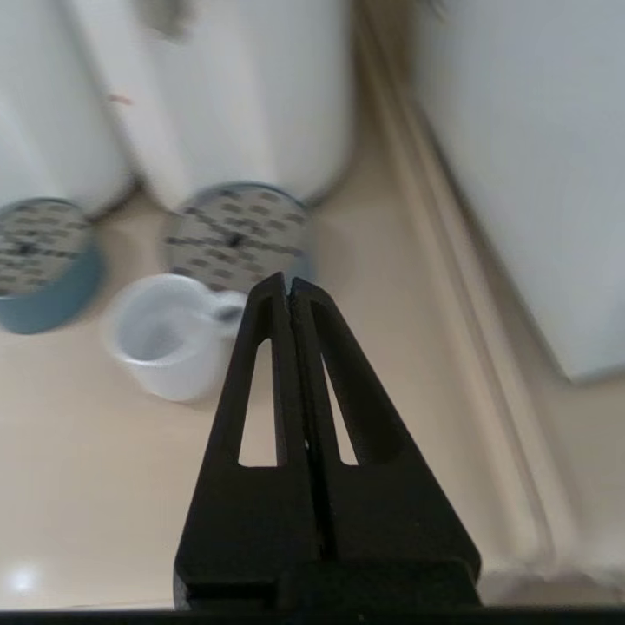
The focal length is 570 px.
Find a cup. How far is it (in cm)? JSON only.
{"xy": [164, 344], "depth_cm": 41.7}
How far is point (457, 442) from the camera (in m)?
0.374
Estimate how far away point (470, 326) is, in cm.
39.2
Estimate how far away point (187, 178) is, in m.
0.485
